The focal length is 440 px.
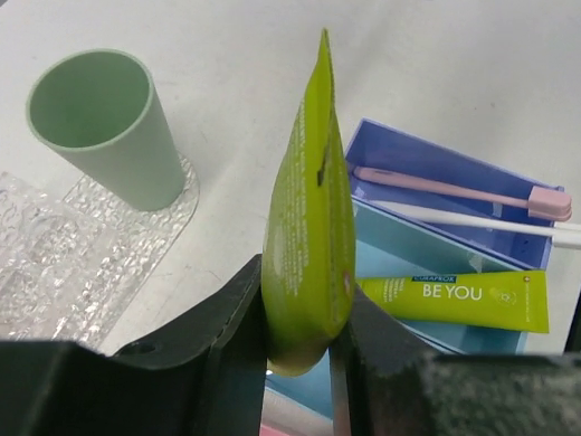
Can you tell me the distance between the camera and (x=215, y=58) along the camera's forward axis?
1.609ft

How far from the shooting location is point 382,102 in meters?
0.46

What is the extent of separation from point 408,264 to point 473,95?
8.15 inches

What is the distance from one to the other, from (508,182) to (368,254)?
0.13 m

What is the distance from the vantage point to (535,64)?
467 millimetres

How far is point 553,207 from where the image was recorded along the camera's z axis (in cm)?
29.8

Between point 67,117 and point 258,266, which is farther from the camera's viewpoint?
point 67,117

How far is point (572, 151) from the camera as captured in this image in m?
0.42

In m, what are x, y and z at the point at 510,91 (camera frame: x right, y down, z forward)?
(0.234, -0.135, 0.454)

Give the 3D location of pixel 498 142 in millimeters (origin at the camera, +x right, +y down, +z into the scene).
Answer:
(210, -76, 430)

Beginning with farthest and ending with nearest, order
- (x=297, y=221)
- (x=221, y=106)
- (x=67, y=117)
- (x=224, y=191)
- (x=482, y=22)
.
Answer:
(x=482, y=22) > (x=221, y=106) > (x=224, y=191) > (x=67, y=117) > (x=297, y=221)

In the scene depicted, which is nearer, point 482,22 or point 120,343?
point 120,343

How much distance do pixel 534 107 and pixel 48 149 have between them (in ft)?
1.65

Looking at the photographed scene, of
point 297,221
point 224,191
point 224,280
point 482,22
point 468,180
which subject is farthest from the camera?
point 482,22

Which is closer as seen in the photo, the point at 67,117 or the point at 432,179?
the point at 67,117

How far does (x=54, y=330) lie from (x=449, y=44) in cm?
48.8

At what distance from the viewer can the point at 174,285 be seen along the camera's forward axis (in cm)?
38.9

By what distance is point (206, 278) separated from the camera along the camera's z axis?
39.0 cm

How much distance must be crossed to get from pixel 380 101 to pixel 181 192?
223 millimetres

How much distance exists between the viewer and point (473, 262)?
0.32 m

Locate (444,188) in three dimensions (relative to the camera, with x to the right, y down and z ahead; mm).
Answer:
(128, -25, 359)

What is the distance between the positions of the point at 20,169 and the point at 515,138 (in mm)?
496

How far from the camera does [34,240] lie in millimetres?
411
